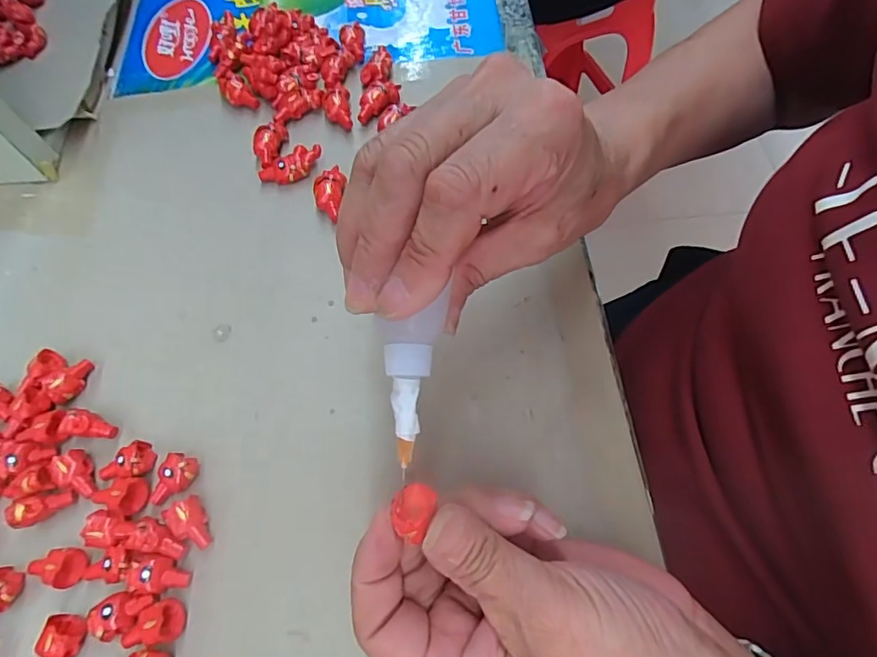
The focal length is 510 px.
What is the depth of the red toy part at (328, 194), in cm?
31.8
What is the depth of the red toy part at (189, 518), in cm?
23.9
